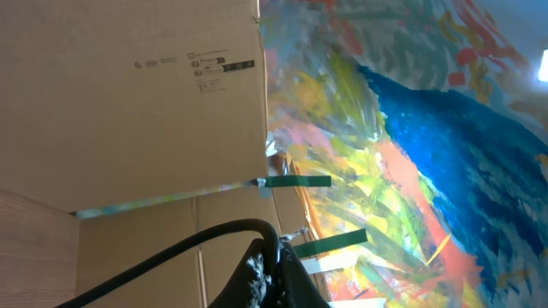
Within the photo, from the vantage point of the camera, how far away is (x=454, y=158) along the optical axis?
1113mm

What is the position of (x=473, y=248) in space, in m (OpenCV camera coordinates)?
(0.695, 0.329, 0.966)

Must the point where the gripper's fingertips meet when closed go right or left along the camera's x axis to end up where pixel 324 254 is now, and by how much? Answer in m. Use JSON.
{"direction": "right", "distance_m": 0.174}

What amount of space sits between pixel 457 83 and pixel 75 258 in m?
1.73

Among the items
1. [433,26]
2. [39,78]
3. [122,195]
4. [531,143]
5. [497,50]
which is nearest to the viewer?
[39,78]

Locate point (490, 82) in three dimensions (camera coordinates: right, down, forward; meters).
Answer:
(0.973, -0.328, 1.245)

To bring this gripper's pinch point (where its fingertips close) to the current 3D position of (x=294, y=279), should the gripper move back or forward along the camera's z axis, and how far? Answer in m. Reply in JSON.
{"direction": "back", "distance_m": 0.030}

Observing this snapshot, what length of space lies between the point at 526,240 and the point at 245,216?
0.99 m

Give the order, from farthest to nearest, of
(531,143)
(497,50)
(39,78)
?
(497,50) → (531,143) → (39,78)

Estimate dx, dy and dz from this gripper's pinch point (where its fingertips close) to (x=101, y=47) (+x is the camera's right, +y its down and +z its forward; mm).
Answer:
(-289, -213, 365)

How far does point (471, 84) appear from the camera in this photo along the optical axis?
125.1 centimetres

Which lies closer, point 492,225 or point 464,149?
point 492,225

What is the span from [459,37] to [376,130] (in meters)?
0.71

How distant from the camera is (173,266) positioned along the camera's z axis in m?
0.98

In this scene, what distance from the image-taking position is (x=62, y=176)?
0.78 metres

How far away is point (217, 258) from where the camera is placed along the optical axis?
3.232 feet

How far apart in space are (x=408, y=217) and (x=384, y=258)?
0.18 metres

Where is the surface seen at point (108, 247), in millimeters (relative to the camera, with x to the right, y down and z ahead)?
(-615, 342, 1016)

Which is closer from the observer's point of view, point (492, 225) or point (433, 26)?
point (492, 225)

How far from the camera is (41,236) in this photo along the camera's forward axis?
0.86 meters

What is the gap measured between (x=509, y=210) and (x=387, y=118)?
555 mm

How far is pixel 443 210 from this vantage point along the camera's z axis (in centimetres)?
103.1

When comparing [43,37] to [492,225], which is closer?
[43,37]

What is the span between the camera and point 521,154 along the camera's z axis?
1.09 metres

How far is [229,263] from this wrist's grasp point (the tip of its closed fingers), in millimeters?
963

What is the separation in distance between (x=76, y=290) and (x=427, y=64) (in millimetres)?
1727

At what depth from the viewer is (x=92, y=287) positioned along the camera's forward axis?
963mm
